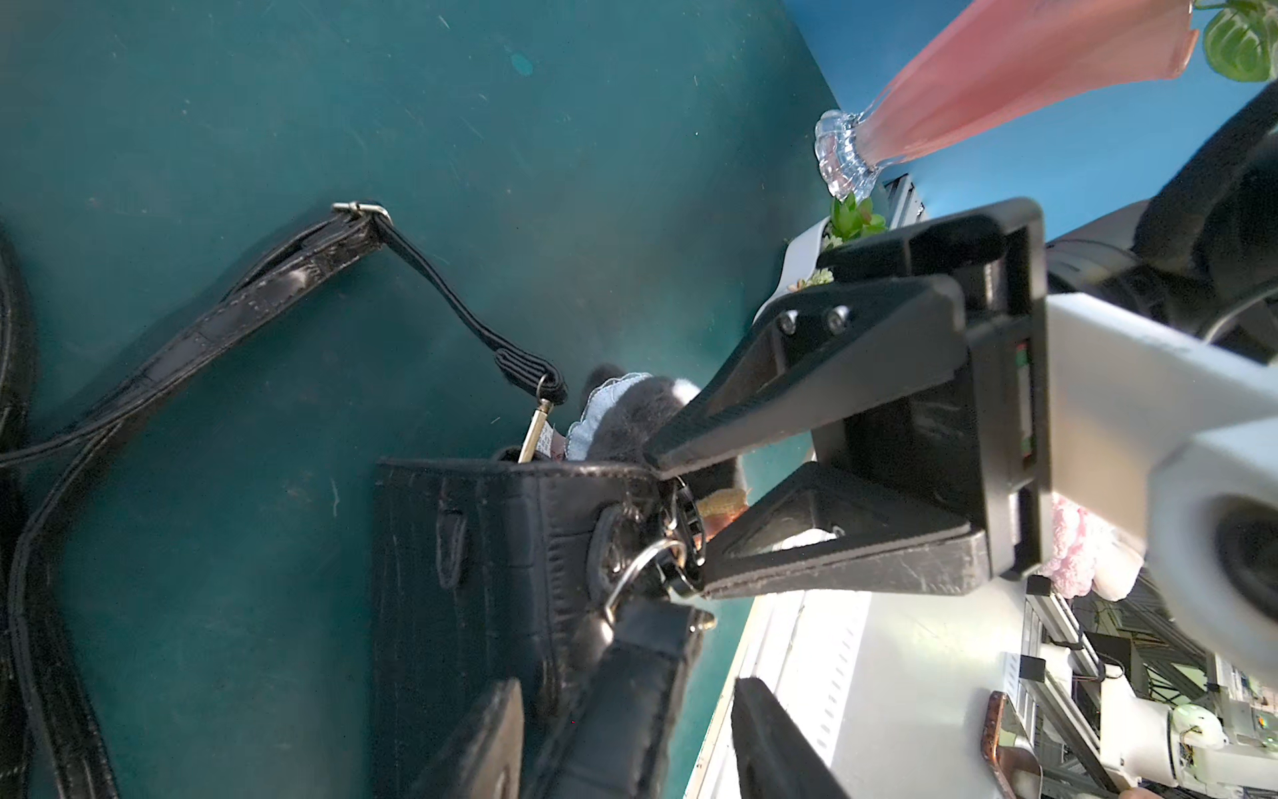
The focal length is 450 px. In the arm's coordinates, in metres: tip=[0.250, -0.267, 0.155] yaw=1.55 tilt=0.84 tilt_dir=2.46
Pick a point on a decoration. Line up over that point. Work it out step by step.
Decoration: at (628, 409)
Spot straight below the gripper: (633, 670)
Offset right in the picture ≈ 0.046 m
Offset up in the picture ≈ 0.068 m
Picture right, in the arm's axes = (cos(yaw), sin(yaw)) = (cos(1.55), sin(1.55)) = (0.021, 1.000)
Picture up, in the arm's axes = (-sin(yaw), cos(yaw)) = (-1.000, 0.021)
Move = offset right × picture right + offset up × picture up = 0.046 × (0.021, 1.000) + 0.068 × (-1.000, 0.021) = (-0.067, 0.047) m
New position = tip + move = (0.250, -0.267) + (-0.067, 0.047) = (0.183, -0.220) m
Length of the move = √((-0.067)² + 0.047²) = 0.082 m
Lined up already (within 0.02 m)? 0.082 ≥ 0.02, so no
